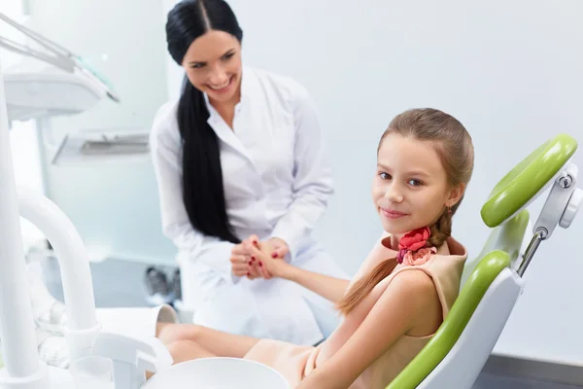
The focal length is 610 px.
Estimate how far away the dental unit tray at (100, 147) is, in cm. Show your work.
Endpoints: (55, 150), (149, 142)
Physical span ≈ 36.7 cm
Span in the image = √((149 − 55)² + (150 − 142)²) = 94 px
Depth = focal length × physical span ÷ span in the image = 610 × 36.7 ÷ 94 = 238.2 cm
